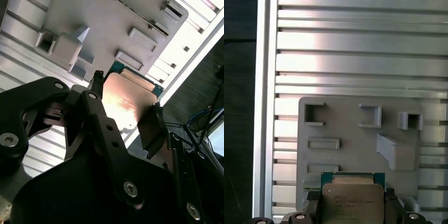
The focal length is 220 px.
What's the distance to the point at 363,41 from the camera position? Tell me briefly.
Approximately 39.3 centimetres.

What's the distance to the cpu at 353,210 from the camera position? Tell me briefly.
Approximately 14.8 centimetres.

What's the distance to the grey tray at 345,129 from the camera position? Tell me briefly.
Approximately 38.7 centimetres.

What's the distance to the point at 379,92 from the camera position? Tell me briefly.
Approximately 39.3 centimetres.

What's the distance to the point at 236,189 from the camera position? Tell me briefly.
Approximately 125.0 centimetres.

